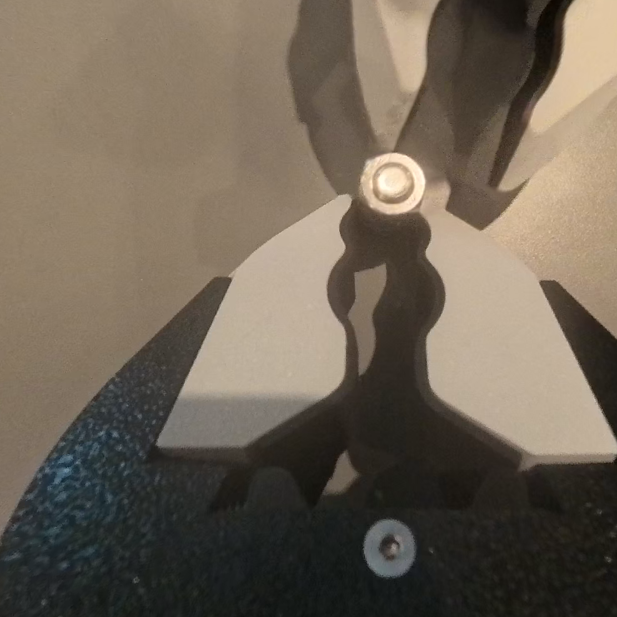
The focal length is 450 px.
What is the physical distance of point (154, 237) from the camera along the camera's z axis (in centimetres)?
15.5

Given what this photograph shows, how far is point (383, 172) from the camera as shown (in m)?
0.108

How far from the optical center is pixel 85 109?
16.1 cm

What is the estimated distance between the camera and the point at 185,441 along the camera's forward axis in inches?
2.85

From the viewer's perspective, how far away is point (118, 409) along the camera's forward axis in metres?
0.078

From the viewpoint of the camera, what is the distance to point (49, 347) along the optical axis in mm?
160

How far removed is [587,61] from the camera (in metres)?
0.082

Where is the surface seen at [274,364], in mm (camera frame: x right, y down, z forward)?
(-4, 8, 81)

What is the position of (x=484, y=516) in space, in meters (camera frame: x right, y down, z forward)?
(0.021, 0.024, 0.054)

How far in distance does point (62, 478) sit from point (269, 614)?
3.5cm

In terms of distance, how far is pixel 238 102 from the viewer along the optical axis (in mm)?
152

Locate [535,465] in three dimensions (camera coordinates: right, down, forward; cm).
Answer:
(3.2, 2.1, 6.2)

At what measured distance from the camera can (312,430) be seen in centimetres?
7.2
